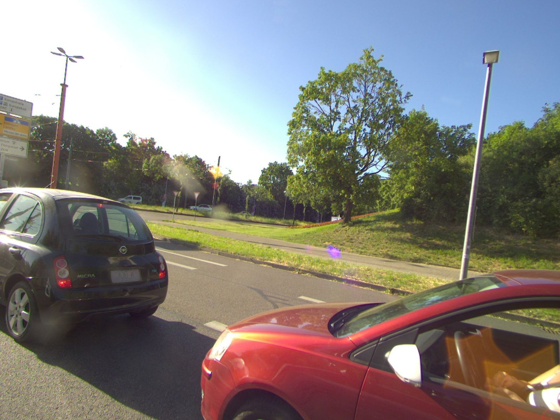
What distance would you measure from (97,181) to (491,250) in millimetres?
69909

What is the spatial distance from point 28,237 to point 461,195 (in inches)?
843

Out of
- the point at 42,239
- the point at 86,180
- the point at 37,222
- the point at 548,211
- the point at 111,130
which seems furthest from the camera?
the point at 111,130

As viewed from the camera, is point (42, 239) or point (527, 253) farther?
point (527, 253)

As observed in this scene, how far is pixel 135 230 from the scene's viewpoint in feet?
14.1

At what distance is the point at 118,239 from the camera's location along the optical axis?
3.72m

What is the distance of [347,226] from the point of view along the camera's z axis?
24.3 meters

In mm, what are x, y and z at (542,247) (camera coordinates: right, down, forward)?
(11941, 1666, 16428)

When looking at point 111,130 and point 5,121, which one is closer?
point 5,121

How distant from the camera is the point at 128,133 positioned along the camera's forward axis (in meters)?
73.8

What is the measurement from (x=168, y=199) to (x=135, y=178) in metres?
8.08

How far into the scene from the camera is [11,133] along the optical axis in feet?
63.9

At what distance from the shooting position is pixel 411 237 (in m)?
19.6

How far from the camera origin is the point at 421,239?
19.0m

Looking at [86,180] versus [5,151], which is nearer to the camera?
[5,151]

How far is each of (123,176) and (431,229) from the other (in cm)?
6795

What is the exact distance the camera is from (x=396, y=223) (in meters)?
22.2

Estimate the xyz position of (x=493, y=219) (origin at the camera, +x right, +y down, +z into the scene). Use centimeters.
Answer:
(1120, 48, 1885)

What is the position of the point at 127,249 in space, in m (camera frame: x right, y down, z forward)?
(-1.73, 0.43, 3.81)

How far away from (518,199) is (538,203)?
83cm

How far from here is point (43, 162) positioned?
59.8 metres

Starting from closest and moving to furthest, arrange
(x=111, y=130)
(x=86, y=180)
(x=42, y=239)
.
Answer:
(x=42, y=239)
(x=86, y=180)
(x=111, y=130)

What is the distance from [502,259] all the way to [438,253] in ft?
8.36
